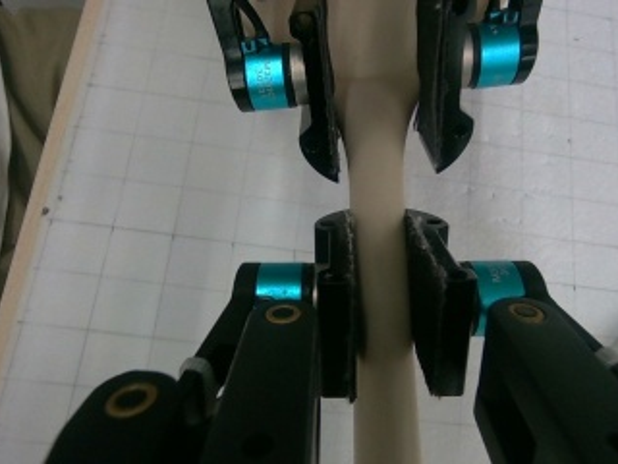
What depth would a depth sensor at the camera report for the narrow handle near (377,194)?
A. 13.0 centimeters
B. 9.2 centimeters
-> B. 9.2 centimeters
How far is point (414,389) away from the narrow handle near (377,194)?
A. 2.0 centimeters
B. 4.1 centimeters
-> B. 4.1 centimeters
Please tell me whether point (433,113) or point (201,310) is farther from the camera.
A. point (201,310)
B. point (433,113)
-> A. point (201,310)
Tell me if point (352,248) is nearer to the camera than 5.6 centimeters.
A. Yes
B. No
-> B. No
